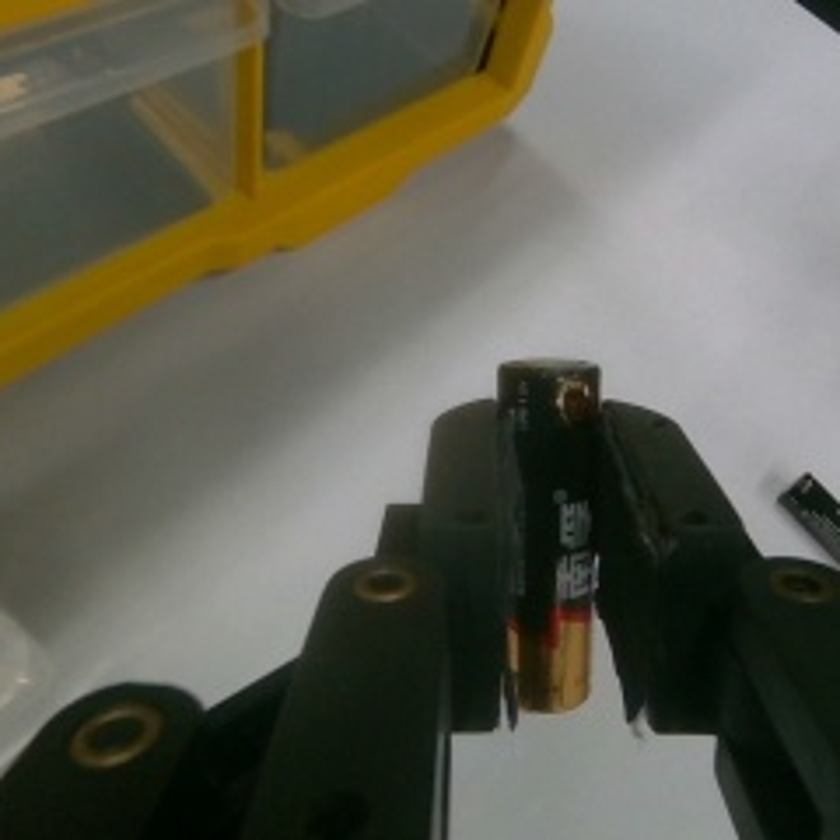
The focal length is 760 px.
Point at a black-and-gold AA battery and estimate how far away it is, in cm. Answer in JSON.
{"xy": [544, 386], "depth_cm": 8.8}
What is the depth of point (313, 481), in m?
0.234
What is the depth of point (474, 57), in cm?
29.7
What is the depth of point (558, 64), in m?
0.363
